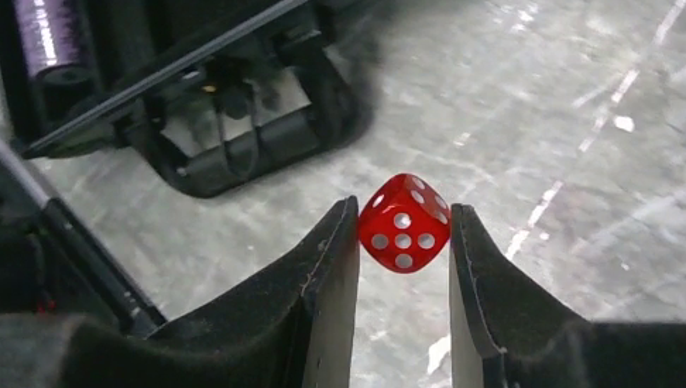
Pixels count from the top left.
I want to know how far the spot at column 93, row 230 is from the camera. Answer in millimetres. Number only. 447
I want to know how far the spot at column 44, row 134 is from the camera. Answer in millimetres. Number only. 407
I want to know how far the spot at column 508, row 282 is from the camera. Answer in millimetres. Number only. 92
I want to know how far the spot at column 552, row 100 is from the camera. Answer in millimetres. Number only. 260
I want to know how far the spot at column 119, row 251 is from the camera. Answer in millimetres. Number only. 433
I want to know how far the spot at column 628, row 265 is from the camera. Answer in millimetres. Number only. 248
